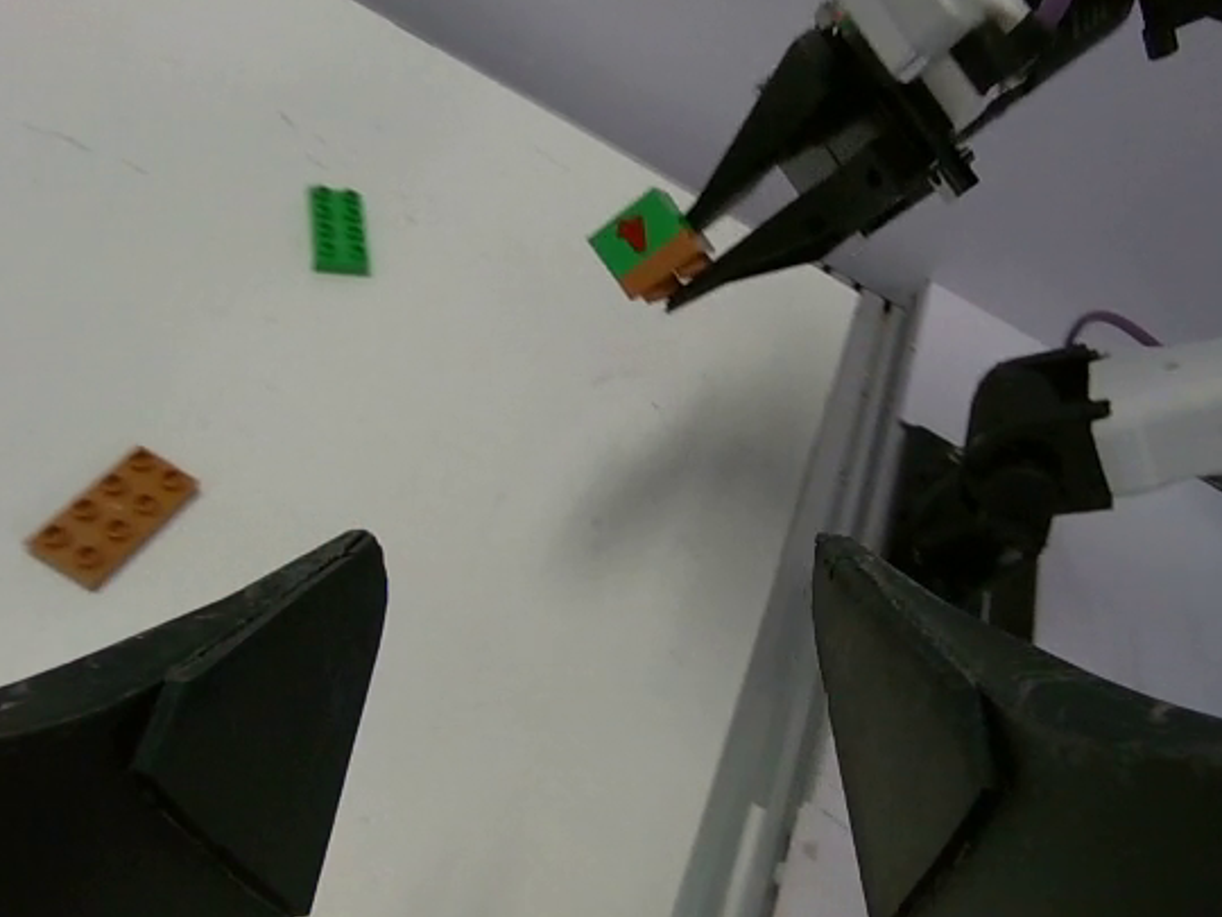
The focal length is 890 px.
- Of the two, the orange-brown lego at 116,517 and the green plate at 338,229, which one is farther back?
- the green plate
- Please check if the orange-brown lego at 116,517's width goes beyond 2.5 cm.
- yes
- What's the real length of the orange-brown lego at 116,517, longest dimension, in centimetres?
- 6.4 cm
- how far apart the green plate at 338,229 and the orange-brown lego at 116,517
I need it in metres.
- 0.223 m
